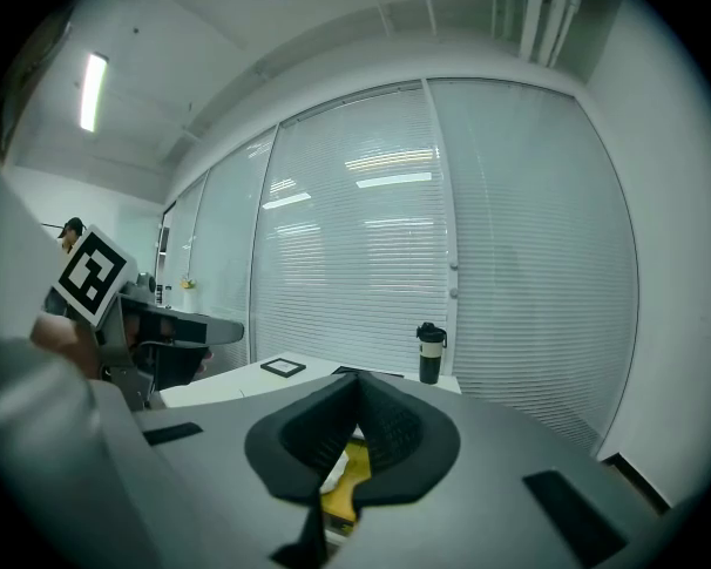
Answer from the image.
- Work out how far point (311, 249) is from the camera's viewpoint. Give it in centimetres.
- 84.1 centimetres
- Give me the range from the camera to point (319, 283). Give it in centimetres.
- 81.3 centimetres
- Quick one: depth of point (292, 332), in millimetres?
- 859 millimetres
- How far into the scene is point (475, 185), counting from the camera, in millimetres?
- 582 millimetres
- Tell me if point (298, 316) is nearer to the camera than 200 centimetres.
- yes
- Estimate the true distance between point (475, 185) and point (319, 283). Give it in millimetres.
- 801 millimetres
